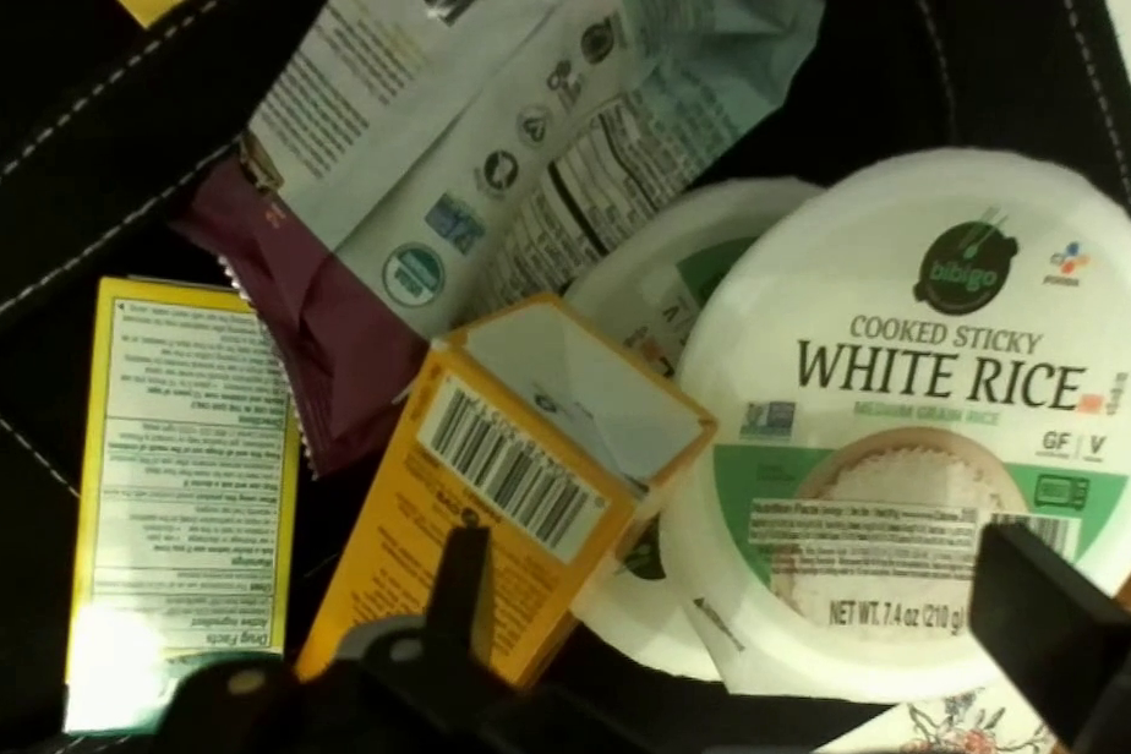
[request] What would the printed white panel at <186, 491> measure tip to tip? I need it in inches.
[reply] 3.1 inches.
[request] How far is the printed white panel at <186, 491> to the green-banded lid at <930, 366>? I need it in inches.
[reply] 7.0 inches.
[request] What's the z-distance of the printed white panel at <186, 491> from the camera? I need it in inches.
[reply] 8.3 inches.
[request] distance from camera to the green-banded lid at <930, 366>? I need it in inches.
[reply] 8.4 inches.
